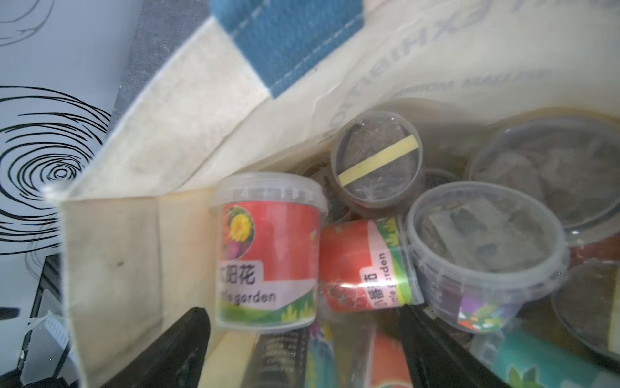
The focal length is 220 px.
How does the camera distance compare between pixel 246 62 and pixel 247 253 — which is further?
pixel 247 253

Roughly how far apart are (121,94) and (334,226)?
0.501m

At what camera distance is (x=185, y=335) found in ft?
0.253

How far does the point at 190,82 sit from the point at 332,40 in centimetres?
4.7

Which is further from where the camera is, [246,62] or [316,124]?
[316,124]

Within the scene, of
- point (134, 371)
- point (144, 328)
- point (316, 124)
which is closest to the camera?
point (134, 371)

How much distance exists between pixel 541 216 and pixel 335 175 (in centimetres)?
10.6

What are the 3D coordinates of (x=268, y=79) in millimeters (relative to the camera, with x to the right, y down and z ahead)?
(-12, -36, 74)

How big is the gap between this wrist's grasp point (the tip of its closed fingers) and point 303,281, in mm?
18

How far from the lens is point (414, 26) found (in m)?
0.088

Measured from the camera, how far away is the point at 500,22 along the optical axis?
92 millimetres

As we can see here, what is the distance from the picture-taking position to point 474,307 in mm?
115

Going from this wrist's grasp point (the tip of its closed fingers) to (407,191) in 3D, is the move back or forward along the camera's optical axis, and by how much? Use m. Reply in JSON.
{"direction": "forward", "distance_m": 0.034}

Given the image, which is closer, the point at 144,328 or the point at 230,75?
the point at 230,75

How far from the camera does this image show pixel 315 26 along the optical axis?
66mm

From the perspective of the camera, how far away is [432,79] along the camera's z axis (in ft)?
0.412

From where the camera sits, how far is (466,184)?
0.442 feet

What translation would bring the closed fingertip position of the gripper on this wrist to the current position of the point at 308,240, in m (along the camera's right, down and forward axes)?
(0.002, -0.027, 0.022)

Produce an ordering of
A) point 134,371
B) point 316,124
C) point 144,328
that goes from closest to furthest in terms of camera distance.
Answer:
1. point 134,371
2. point 144,328
3. point 316,124

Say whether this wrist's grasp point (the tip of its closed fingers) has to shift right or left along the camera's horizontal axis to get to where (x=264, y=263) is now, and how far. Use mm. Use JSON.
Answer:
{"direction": "left", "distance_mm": 19}

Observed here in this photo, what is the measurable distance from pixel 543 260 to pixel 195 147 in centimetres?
15.4

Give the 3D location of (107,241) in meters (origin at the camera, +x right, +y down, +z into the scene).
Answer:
(-0.070, 0.016, 0.077)

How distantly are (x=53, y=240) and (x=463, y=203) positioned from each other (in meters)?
0.747

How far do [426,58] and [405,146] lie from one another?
0.042 metres

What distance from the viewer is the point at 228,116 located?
8.0 cm

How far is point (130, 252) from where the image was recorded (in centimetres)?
8.4

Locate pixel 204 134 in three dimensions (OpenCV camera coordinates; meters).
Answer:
(-0.036, -0.020, 0.080)
